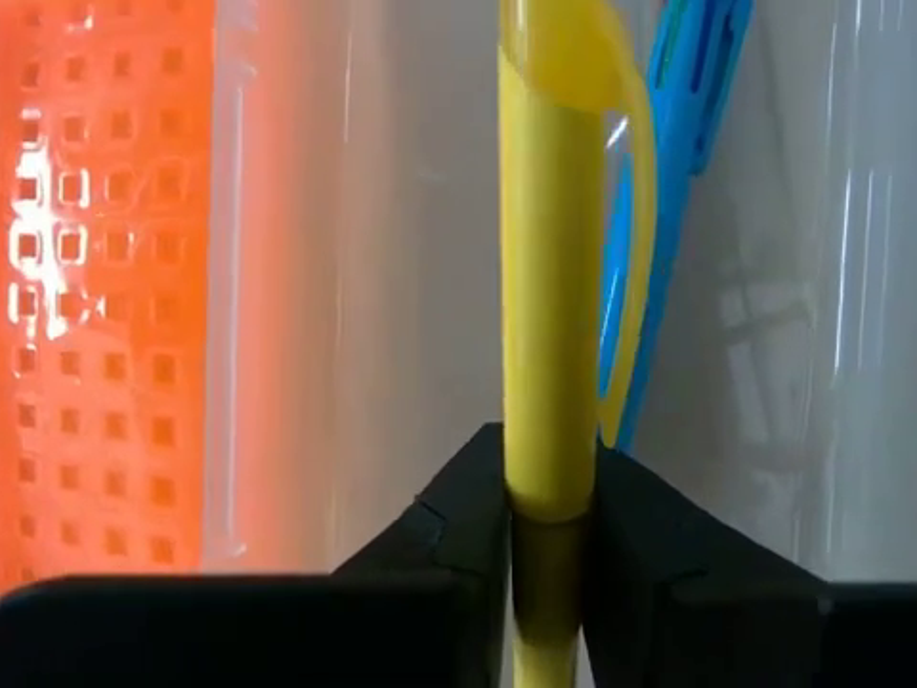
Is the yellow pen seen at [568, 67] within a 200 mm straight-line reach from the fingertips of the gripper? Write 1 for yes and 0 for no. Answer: 1
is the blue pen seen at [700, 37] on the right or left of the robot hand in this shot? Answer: right
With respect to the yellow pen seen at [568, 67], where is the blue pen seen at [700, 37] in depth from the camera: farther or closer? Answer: farther
